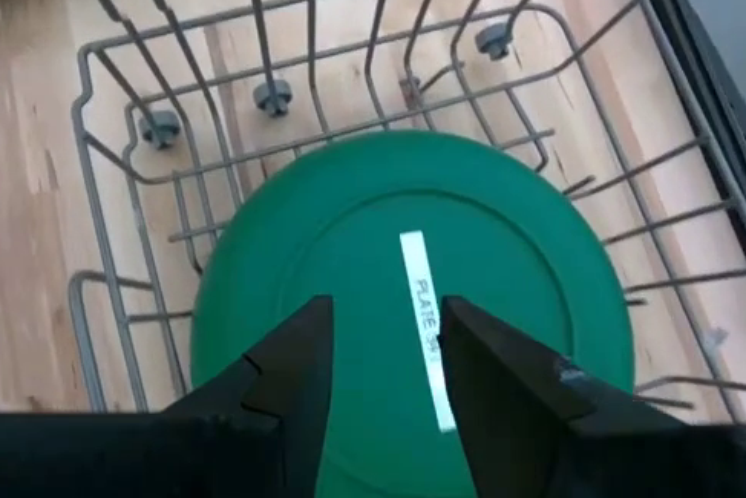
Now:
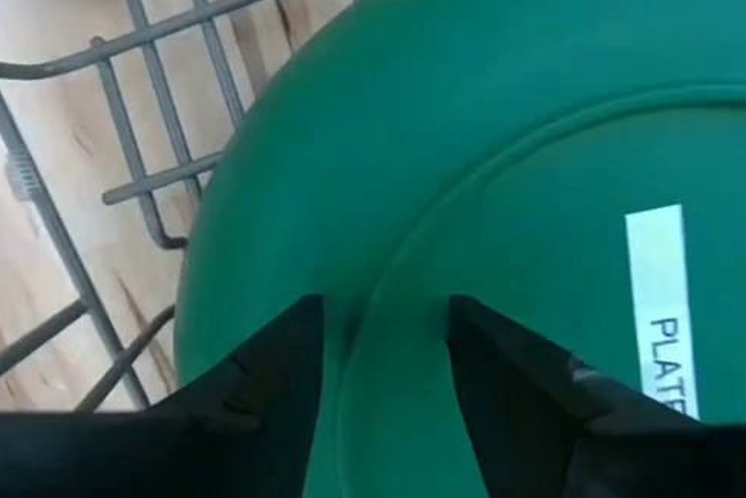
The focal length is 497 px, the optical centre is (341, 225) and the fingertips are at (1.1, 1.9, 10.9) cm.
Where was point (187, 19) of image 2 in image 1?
[219, 164]
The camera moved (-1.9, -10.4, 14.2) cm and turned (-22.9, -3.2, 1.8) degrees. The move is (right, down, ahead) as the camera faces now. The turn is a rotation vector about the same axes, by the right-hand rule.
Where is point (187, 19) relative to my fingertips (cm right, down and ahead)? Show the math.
In image 1: (219, 164)
Lens distortion: small
With the camera's turn undone = (219, 164) rotated by (22.9, 3.2, -1.8) degrees = (228, -54)
Disparity in y = -54 − 19 = -73 px
Pixels from centre = -54 − 225 = -279 px
Depth = (focal length × move down − pixels from centre × move ahead) ÷ disparity = (497 × (-10.4) − (-279) × 14.2) ÷ (-73) = (-5168.8 − (-3961.8)) ÷ (-73) = -1207 ÷ (-73) = 16.5 cm
Right of the camera = (x − centre x) × depth ÷ focal length = (187 − 341) × 16.5 ÷ 497 = -5.1 cm
Down from the camera = (y − centre y) × depth ÷ focal length = (19 − 225) × 16.5 ÷ 497 = -6.8 cm
Offset = (right, down, depth) − fingertips = (-5.1, -6.8, 16.5) − (1.1, 1.9, 10.9) = (-6.2, -8.7, 5.6) cm
Between the fingers? no
